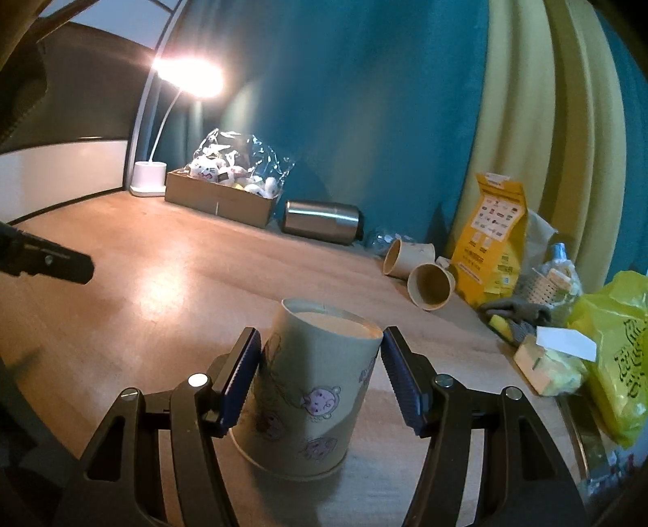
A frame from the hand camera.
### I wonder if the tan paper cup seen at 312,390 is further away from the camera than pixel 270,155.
No.

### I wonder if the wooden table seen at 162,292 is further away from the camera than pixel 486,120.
No.

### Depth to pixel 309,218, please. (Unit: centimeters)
50.0 centimeters.

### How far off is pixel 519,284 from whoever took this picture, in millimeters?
421 millimeters.

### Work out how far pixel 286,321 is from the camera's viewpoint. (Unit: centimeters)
9.6 centimeters.

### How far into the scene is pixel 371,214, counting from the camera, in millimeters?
590 millimeters.

